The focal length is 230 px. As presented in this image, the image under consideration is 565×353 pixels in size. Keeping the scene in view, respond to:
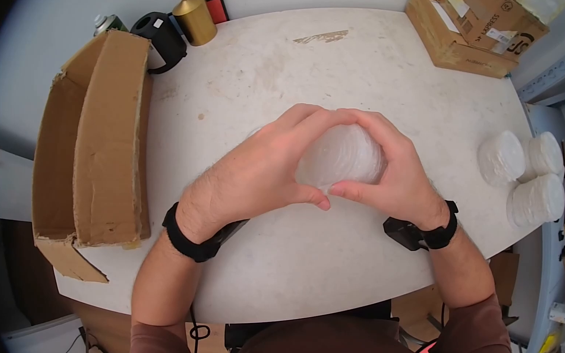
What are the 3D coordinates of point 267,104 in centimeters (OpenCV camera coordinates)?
(-2.7, -11.9, 36.1)

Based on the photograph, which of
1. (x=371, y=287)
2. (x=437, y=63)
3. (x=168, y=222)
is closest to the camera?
(x=168, y=222)

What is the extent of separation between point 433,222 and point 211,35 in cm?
51.8

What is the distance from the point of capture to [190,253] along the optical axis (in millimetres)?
200

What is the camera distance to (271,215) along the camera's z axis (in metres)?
0.33

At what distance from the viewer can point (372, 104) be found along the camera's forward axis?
347 mm

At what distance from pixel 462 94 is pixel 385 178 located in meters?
0.35

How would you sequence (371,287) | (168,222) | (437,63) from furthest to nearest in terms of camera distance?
1. (437,63)
2. (371,287)
3. (168,222)

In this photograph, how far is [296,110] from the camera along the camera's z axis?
22.3cm

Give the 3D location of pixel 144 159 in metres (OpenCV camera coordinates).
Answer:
(-0.257, -0.032, 0.358)

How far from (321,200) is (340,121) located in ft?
0.28

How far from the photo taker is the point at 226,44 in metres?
0.40

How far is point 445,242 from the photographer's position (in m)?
0.22

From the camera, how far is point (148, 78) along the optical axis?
15.45 inches

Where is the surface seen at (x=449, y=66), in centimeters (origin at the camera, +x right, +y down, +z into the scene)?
(35.1, -24.7, 34.0)

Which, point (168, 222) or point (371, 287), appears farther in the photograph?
point (371, 287)

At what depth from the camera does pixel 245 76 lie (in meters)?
0.37

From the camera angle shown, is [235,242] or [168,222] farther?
[235,242]

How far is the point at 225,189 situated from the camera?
0.18 m

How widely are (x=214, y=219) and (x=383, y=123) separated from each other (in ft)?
0.62

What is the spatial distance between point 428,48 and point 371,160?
0.36 metres

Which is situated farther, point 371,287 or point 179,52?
point 179,52

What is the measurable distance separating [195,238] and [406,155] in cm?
22.1
